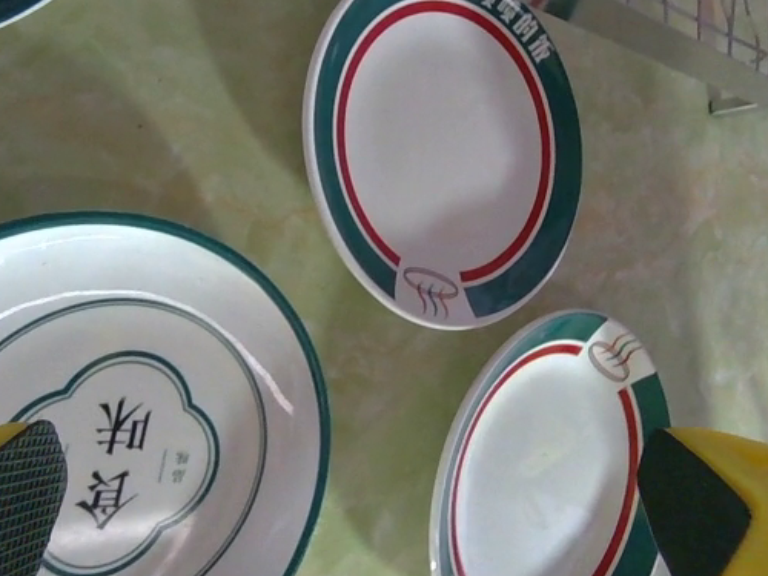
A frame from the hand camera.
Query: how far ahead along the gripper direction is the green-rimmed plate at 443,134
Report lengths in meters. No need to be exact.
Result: 0.22 m
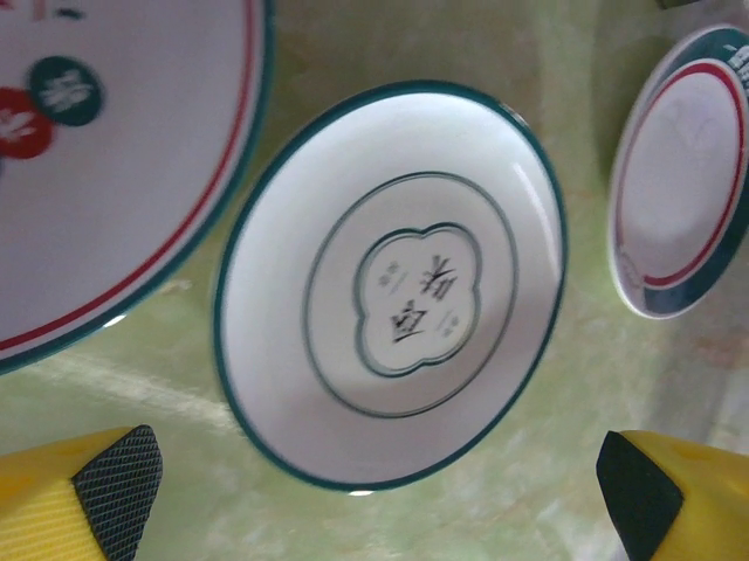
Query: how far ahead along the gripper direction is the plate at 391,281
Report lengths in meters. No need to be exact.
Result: 0.11 m
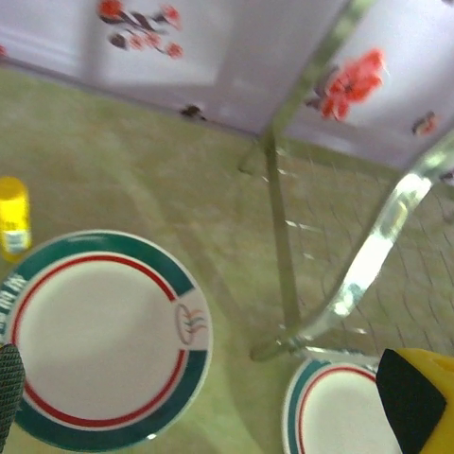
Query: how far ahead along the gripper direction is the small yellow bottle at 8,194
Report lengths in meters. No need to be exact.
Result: 0.19 m
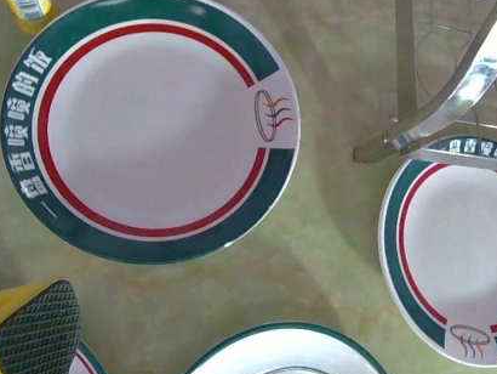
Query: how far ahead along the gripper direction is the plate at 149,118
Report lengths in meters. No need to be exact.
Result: 0.24 m
